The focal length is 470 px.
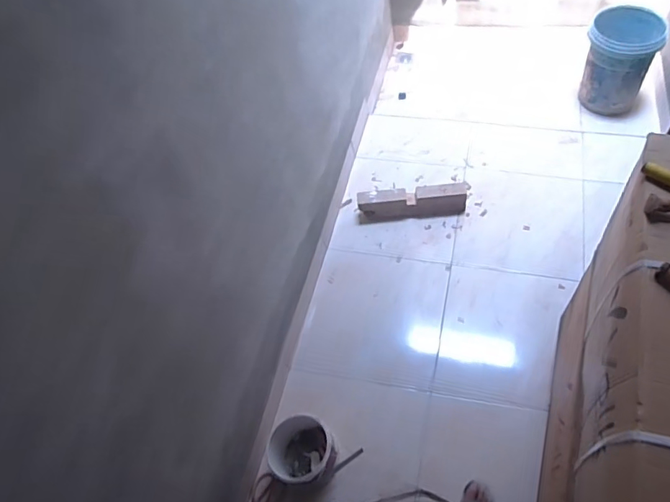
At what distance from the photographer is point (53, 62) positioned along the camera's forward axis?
74.5 centimetres

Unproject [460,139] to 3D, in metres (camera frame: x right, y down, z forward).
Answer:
(0.571, -0.496, 2.063)

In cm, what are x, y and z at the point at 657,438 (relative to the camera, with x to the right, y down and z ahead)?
(43.6, 25.3, 57.3)

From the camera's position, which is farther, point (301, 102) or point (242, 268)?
point (301, 102)

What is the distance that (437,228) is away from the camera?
184.1cm

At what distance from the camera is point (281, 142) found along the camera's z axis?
141.0cm

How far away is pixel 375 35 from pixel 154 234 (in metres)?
1.70

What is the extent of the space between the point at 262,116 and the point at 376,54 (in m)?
1.20

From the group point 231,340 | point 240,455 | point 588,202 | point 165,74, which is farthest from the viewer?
point 588,202

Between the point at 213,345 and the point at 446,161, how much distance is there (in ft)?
4.28

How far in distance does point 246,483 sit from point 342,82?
1416 mm

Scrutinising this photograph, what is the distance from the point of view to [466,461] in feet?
4.53

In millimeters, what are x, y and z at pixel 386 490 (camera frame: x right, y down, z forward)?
(163, 723, 1403)

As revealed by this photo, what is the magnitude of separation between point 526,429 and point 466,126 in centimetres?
132.3

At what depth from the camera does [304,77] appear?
1.51 meters

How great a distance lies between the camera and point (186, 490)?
114.6cm

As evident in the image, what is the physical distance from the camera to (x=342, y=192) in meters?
2.02

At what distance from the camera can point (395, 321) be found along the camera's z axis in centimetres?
165.7

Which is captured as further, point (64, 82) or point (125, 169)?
point (125, 169)

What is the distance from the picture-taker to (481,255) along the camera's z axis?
68.14 inches

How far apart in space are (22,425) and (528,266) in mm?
1487

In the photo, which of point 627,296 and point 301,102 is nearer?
point 627,296

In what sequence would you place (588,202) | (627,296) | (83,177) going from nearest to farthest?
(627,296)
(83,177)
(588,202)
